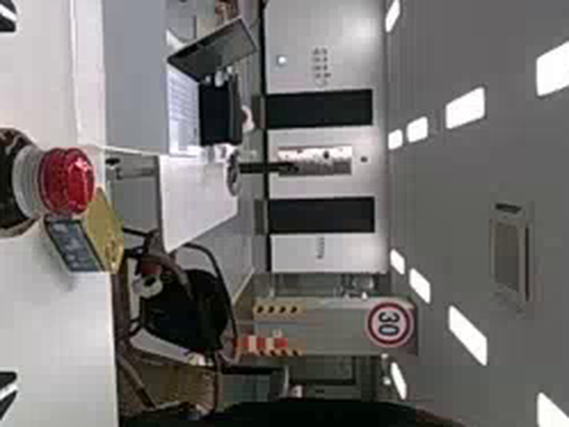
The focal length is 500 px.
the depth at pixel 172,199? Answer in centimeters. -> 131.1
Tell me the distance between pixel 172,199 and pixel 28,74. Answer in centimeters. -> 95.1
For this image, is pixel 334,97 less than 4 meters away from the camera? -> no
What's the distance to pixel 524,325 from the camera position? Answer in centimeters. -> 377.4
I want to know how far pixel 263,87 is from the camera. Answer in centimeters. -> 683.6
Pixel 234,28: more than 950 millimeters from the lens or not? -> yes
